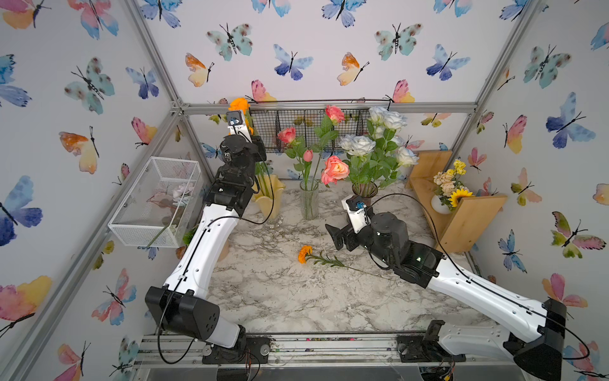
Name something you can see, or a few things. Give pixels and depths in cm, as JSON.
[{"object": "pink rose lower small", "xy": [308, 155], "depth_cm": 87.2}, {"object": "white rose", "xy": [357, 145], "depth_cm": 76.2}, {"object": "white rose", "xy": [353, 144], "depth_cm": 76.2}, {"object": "pink rose pile top", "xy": [336, 170], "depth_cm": 66.6}, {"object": "wooden corner shelf", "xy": [458, 227], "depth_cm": 85.6}, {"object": "sunflower bouquet in white vase", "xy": [448, 193], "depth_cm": 89.4}]
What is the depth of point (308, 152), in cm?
86.7
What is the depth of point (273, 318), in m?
0.821
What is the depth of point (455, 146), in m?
1.091
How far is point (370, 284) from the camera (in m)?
0.896
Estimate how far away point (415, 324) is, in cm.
80.8
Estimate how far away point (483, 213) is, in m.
0.818
